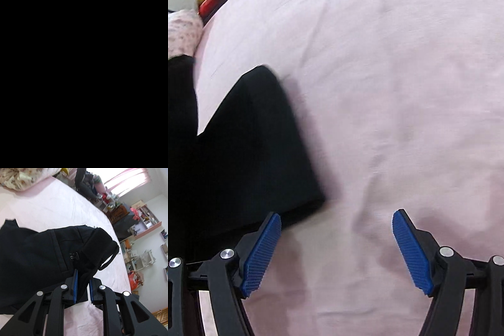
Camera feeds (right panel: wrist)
Is pixel (325, 141) set back farther from the camera than the pants seen at (216, 159)?
No

Is pixel (491, 260) set back farther from the camera than pixel (400, 136)?
No

Is pixel (207, 166) set back farther from the camera than pixel (227, 19)?
No

What distance separates pixel (337, 148) from the camera?
That's 18.2 cm.

Find the distance between pixel (401, 81) and the camera.
I'd estimate 16.2 cm.

Measure pixel (227, 19) to the pants seen at (216, 159), straight line.
They're about 57.9 cm apart.

